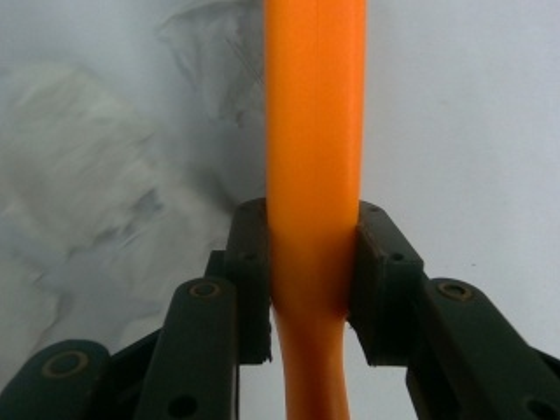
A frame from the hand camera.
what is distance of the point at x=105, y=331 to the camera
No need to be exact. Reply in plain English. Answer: The estimated depth of the point at x=105, y=331 from the camera is 6 inches.
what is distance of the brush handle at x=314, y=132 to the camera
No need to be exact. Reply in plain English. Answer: The estimated depth of the brush handle at x=314, y=132 from the camera is 3 inches.
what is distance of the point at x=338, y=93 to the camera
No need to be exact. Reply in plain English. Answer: The estimated depth of the point at x=338, y=93 from the camera is 3 inches.
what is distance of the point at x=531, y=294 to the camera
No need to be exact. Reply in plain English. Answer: The estimated depth of the point at x=531, y=294 from the camera is 8 inches.
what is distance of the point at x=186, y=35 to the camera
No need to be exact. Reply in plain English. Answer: The estimated depth of the point at x=186, y=35 from the camera is 5 inches.
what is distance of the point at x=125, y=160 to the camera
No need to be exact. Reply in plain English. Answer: The estimated depth of the point at x=125, y=160 from the camera is 5 inches.
